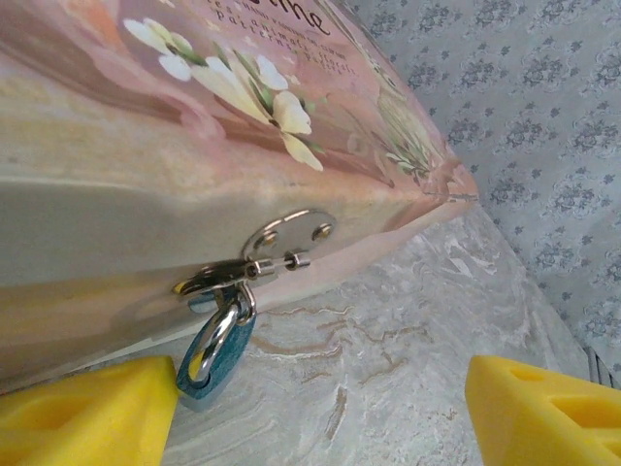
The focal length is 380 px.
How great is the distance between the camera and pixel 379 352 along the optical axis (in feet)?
0.645

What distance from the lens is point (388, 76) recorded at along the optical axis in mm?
155

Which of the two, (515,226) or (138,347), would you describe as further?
(515,226)

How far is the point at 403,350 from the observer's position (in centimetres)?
21.1

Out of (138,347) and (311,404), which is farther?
(311,404)

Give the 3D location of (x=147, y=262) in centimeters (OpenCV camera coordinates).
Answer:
(-2.7, 0.5, 6.3)

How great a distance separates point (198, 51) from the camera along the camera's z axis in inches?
2.78

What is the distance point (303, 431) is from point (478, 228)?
0.394m

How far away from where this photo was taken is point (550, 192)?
53.0 centimetres

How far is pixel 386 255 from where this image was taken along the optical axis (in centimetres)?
26.0

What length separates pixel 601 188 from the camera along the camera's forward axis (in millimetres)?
499

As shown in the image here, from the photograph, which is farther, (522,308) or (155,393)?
(522,308)

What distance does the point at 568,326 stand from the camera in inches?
21.32

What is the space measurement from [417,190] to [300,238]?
0.147 ft

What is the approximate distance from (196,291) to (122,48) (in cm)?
4.7

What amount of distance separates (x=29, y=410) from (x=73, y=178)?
0.171 ft

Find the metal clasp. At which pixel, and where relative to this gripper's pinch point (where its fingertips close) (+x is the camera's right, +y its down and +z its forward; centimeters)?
(290, 232), offset (-0.6, -3.5, -1.5)

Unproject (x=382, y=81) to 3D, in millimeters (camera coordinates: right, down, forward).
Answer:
(28, -57, 143)
